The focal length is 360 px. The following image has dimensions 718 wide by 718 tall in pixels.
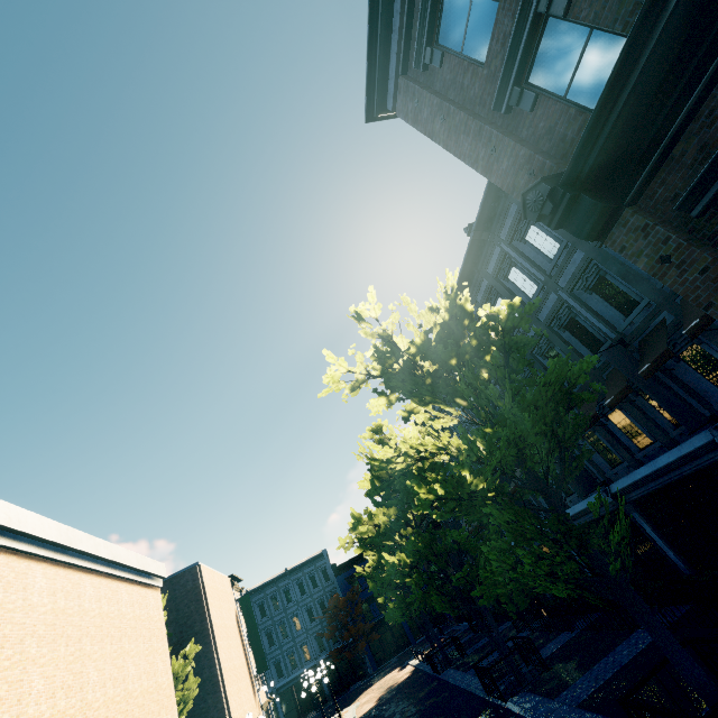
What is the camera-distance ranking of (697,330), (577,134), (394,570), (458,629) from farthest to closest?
1. (458,629)
2. (394,570)
3. (697,330)
4. (577,134)

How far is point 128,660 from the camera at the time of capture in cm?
1210

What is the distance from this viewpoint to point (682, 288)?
5.45 m

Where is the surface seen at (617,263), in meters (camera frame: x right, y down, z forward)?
(7.37, -2.73, 10.23)

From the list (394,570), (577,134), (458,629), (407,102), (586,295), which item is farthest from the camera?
(458,629)

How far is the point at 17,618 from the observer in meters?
8.55

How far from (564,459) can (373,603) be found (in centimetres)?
4484

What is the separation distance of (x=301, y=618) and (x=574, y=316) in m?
46.6

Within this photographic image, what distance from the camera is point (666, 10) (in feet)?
14.4

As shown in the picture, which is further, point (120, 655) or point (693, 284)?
point (120, 655)

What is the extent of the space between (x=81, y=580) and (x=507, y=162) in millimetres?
16578

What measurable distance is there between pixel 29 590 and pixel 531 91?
1611 cm

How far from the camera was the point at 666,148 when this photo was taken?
5.08 metres

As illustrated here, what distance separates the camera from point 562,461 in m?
7.86

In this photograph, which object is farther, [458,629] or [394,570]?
[458,629]

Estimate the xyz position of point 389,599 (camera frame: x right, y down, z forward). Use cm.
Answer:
(284, 2218, 3309)

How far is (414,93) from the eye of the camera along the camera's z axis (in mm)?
9148

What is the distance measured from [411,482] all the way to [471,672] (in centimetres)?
1688

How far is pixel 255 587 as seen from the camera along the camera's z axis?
144 ft

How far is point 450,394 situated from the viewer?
814 centimetres

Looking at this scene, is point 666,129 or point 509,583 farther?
point 509,583

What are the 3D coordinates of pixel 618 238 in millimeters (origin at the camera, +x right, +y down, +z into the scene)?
(4355, -2022, 6020)

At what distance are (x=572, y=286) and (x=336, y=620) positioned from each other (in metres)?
45.7
